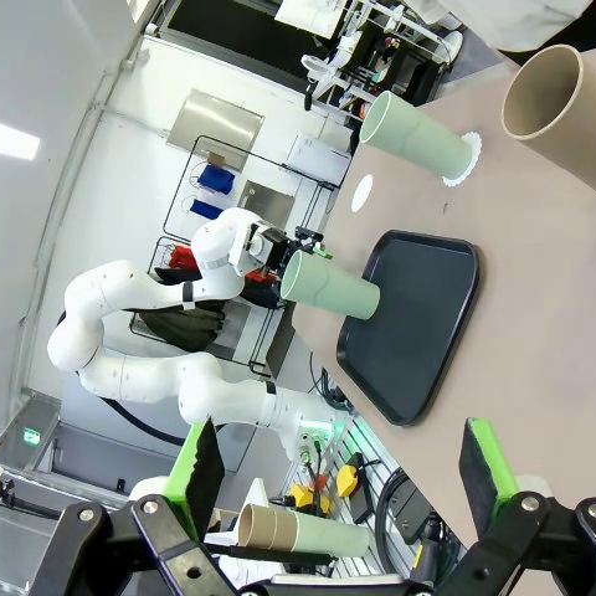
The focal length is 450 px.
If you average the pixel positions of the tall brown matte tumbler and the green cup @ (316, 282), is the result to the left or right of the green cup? right
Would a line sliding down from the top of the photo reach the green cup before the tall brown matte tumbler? no
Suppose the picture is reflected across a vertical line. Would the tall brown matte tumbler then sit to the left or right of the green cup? left
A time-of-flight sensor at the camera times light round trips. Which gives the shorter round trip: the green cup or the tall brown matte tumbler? the tall brown matte tumbler
